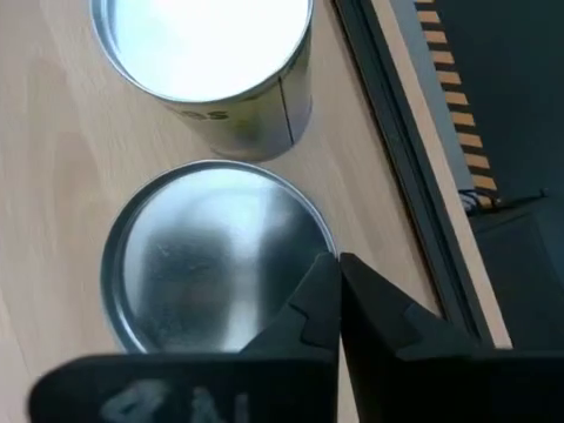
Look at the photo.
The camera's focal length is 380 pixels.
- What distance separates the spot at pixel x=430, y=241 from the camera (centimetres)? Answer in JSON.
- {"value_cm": 21.5}
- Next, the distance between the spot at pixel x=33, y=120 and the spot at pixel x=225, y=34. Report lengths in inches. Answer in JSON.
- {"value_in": 6.4}
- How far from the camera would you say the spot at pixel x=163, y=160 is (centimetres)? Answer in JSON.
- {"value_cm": 21.3}
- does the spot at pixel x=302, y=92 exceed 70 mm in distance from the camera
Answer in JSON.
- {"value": true}
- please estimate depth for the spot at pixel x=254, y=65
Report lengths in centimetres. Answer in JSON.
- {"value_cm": 11.2}
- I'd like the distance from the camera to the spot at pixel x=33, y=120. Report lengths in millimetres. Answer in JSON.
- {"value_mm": 219}
